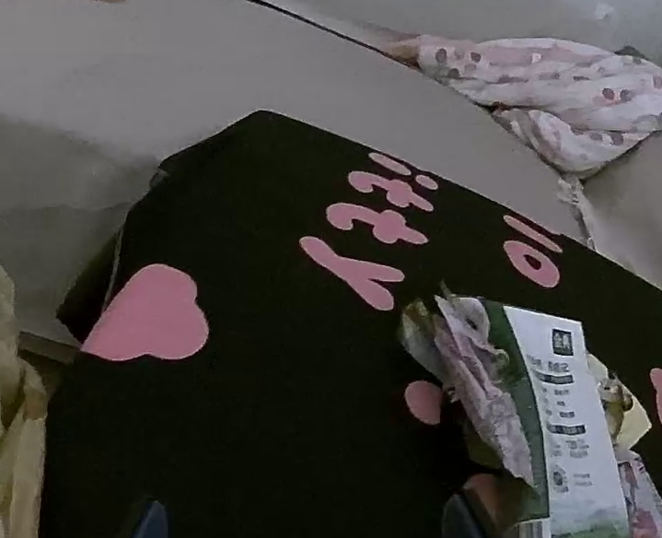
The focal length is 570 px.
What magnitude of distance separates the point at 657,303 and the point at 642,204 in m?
0.302

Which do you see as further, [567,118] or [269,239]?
[567,118]

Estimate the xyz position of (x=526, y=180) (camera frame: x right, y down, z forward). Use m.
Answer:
(0.275, -0.133, 0.766)

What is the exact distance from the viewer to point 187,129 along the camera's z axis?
1.717 feet

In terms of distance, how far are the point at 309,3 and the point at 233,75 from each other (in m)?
0.414

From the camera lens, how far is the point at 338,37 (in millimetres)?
917

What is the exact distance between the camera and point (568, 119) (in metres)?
0.858

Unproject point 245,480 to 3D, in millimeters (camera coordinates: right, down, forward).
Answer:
(-34, 84, 214)

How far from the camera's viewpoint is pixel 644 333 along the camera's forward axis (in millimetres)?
450

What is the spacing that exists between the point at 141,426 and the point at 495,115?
0.879m

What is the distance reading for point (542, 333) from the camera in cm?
28.2

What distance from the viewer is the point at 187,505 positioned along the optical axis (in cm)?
19.6

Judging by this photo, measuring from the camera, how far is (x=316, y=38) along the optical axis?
0.854 metres

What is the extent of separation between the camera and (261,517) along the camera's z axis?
0.203 m

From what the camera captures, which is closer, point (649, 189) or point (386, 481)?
point (386, 481)

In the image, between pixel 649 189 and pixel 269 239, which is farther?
pixel 649 189

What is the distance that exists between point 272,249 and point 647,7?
130.7 centimetres
